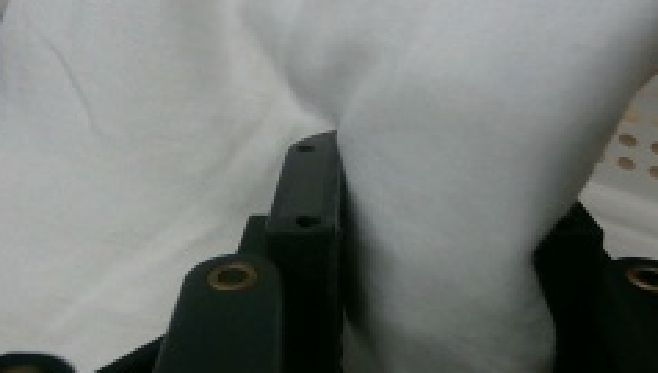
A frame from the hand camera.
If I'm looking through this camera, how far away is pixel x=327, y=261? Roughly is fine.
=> Approx. 8cm.
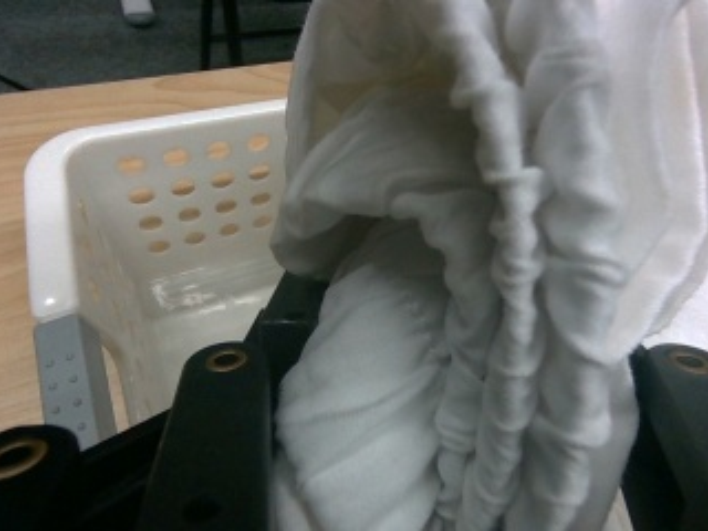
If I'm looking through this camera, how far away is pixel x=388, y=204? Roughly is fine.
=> Approx. 7cm.
